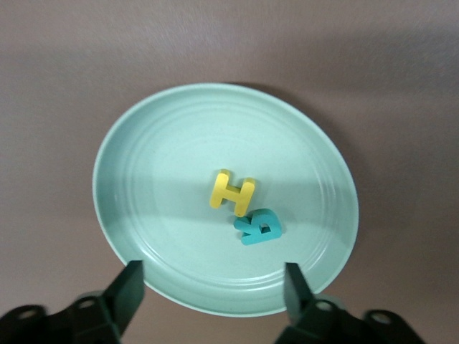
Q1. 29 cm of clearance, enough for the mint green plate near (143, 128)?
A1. yes

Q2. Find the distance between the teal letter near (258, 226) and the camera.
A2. 22.0 cm

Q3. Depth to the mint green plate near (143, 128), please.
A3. 20.3 cm

